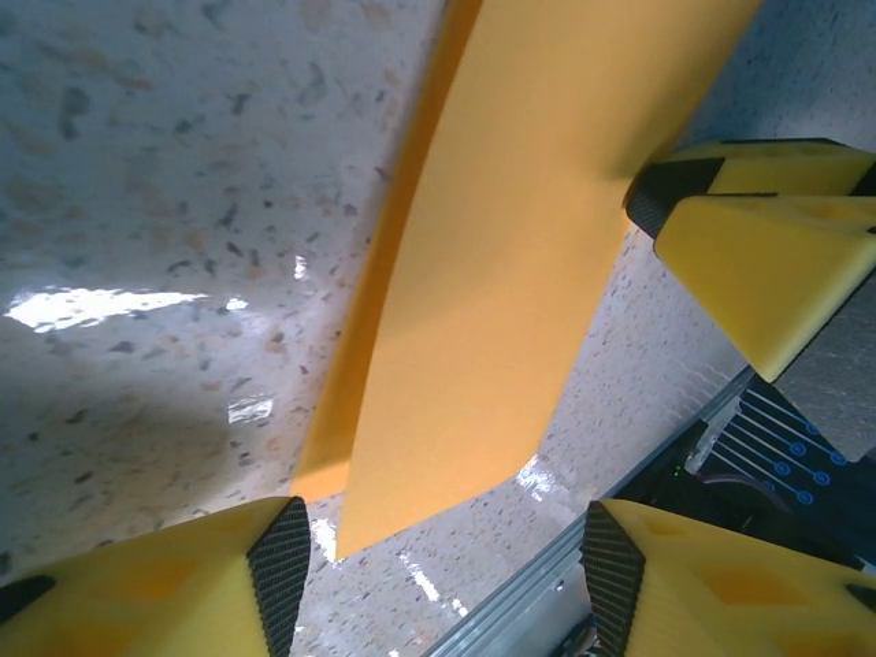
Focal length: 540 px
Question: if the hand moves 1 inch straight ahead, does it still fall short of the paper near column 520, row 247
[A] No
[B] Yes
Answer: B

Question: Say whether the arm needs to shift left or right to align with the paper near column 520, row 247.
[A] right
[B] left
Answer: A

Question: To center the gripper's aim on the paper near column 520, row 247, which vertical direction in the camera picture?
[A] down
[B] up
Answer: B

